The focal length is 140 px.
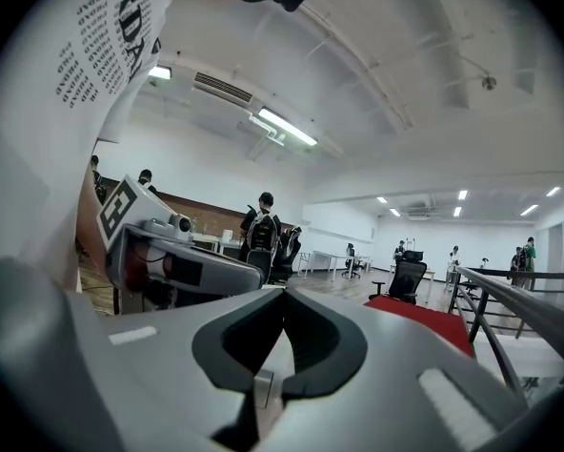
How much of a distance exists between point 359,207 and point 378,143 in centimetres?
306.8

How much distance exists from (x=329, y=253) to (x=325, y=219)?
46.12 inches

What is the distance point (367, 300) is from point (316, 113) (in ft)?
12.287

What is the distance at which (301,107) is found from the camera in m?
2.030

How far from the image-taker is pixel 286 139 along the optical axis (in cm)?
274.3

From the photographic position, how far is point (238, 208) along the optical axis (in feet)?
10.430

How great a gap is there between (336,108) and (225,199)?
2.841 meters

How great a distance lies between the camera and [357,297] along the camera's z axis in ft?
8.761

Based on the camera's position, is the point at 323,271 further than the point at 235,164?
Yes

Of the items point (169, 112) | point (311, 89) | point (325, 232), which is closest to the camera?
point (311, 89)

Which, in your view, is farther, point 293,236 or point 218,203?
point 218,203

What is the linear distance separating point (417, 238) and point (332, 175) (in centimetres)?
419.7

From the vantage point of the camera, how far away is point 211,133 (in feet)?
8.807

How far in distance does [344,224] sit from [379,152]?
2.880m

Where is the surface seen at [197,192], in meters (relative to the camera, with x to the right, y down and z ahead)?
(-1.786, -0.700, 2.728)

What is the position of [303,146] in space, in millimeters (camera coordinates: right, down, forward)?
(436, -1629, 2662)

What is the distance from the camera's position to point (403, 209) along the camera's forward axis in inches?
176.12

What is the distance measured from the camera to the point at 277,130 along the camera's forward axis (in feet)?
7.814

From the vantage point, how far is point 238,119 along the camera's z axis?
1.867m

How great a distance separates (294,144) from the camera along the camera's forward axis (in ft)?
9.386

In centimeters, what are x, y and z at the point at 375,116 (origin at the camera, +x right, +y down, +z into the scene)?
(163.5, -188.9, 182.0)

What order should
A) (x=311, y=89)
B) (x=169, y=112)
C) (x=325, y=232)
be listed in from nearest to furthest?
1. (x=311, y=89)
2. (x=169, y=112)
3. (x=325, y=232)
